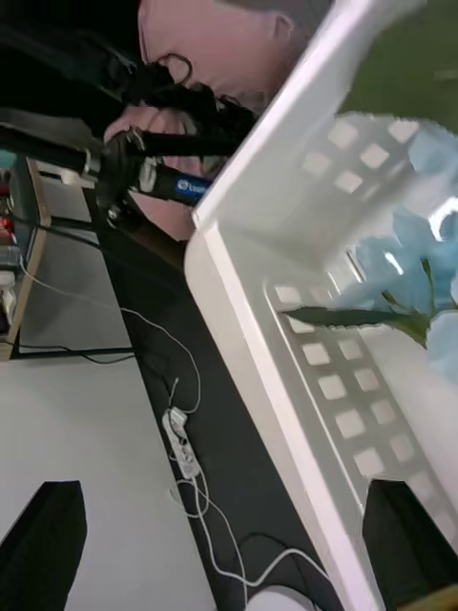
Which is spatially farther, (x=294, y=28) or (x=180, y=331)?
(x=180, y=331)

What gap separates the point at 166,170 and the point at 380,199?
13.57 inches

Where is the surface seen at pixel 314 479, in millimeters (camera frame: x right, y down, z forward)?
(51, 101, 216)

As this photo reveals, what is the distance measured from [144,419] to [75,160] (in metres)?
1.644

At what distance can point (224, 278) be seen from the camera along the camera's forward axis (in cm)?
28.1

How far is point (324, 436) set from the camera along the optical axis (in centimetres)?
22.9

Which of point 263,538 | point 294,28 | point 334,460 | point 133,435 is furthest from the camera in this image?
point 133,435

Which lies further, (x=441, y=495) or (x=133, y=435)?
(x=133, y=435)

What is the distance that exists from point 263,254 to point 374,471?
6.86 inches

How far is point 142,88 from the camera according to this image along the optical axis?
1.514ft

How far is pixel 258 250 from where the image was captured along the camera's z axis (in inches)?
11.91

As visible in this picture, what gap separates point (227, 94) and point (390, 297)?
88.4 cm

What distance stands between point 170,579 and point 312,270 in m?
1.752

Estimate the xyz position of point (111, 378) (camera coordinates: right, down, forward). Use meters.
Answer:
(-0.617, 0.388, 1.990)

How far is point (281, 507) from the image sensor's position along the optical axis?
1.396 meters

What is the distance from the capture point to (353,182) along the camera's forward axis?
29.2 centimetres

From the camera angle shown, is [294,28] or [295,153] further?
[294,28]

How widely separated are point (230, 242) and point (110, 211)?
1.227 feet

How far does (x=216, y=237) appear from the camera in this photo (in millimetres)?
288

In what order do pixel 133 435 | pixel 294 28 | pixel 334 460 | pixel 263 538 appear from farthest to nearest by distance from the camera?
pixel 133 435
pixel 263 538
pixel 294 28
pixel 334 460

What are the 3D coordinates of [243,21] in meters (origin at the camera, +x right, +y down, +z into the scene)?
(0.036, -0.621, 0.807)

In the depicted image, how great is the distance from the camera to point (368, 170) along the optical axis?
28.5cm

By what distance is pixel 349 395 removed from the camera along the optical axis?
0.264 metres
